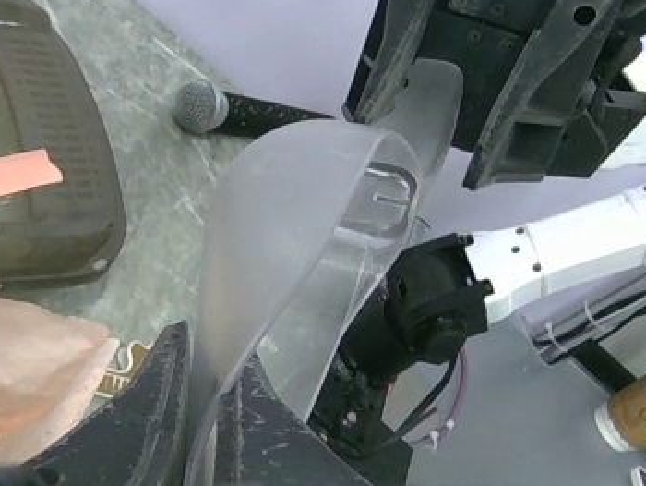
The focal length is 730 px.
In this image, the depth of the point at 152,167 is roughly 25.8 inches.
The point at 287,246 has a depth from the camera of 5.2 inches.
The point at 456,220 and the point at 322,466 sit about 34.0 inches from each other.
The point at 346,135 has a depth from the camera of 6.6 inches.
